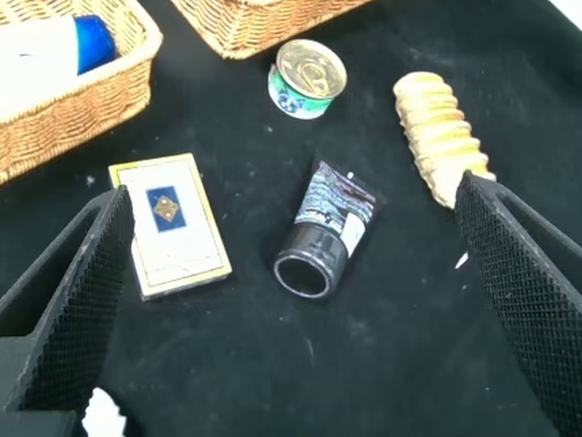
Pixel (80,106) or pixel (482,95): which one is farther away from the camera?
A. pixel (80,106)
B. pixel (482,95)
B
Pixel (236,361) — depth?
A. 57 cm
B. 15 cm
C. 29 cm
C
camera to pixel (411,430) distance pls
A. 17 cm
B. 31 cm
B
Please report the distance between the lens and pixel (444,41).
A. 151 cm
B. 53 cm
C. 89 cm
B
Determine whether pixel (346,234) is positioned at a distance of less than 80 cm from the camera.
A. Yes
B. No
A
